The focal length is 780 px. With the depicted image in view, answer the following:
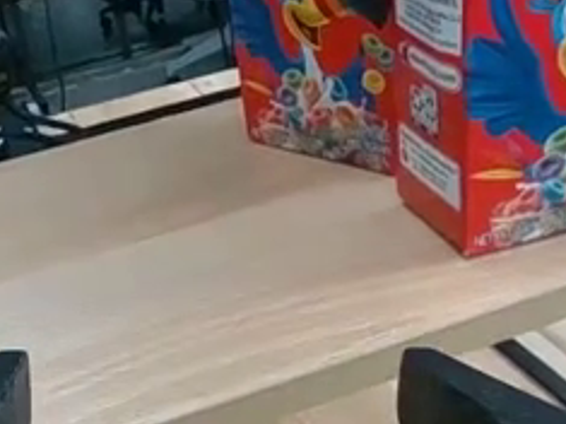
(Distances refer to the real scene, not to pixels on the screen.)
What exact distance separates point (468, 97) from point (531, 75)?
17 mm

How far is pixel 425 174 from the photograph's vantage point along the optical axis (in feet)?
0.806

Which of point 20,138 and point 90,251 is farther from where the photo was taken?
point 20,138

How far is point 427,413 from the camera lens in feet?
0.326

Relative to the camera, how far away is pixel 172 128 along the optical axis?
1.161 ft

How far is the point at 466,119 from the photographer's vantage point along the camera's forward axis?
0.216 m

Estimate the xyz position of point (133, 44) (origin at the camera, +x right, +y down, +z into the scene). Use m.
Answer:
(-0.692, -0.771, 3.571)

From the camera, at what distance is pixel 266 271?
24.3cm

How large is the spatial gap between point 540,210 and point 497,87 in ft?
0.142

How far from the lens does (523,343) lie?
0.432 meters

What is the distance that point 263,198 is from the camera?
286 millimetres

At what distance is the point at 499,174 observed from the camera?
8.94 inches

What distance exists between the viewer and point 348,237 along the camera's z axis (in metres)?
0.257

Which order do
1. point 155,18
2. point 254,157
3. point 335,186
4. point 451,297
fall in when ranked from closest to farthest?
point 451,297, point 335,186, point 254,157, point 155,18

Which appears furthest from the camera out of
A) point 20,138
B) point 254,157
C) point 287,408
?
point 20,138

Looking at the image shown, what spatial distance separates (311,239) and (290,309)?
3.9 cm

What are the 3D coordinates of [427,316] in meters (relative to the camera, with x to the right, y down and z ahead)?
(0.037, 0.028, 0.216)

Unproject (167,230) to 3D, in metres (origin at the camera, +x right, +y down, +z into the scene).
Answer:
(-0.041, 0.006, 0.273)

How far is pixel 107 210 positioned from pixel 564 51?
0.525 ft

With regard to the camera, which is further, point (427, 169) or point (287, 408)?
point (427, 169)

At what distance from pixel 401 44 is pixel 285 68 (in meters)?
0.066

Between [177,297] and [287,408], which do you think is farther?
[177,297]

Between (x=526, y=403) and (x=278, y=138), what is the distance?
236mm
